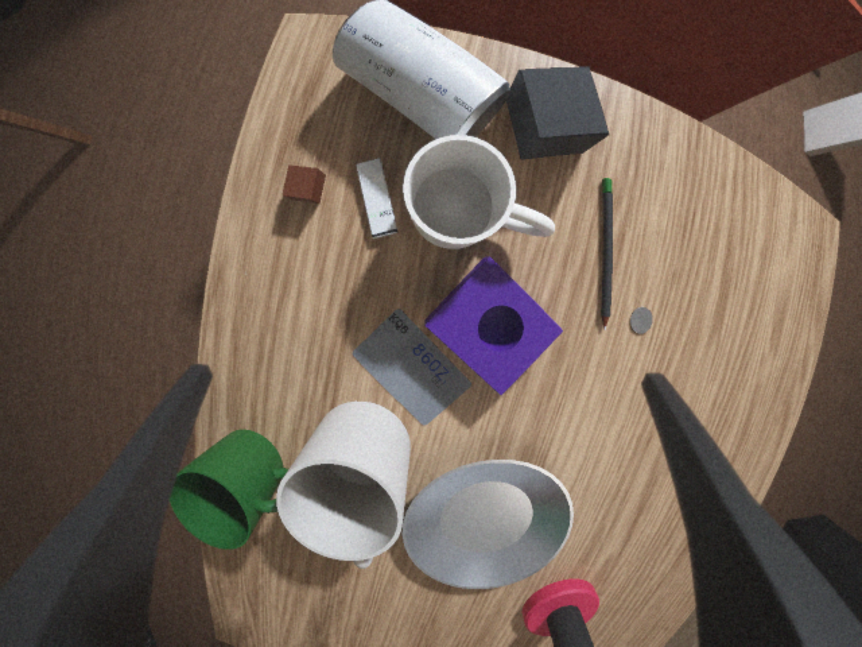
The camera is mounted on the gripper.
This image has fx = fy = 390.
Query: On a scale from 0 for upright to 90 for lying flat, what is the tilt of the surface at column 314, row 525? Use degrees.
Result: 0°
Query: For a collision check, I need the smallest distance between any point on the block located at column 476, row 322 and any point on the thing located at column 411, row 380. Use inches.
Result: 0.3 in
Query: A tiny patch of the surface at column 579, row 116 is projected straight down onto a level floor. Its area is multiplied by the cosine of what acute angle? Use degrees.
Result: 0°
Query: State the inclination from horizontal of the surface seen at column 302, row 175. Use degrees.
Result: 0°
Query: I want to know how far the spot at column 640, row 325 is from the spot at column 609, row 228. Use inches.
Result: 3.5 in
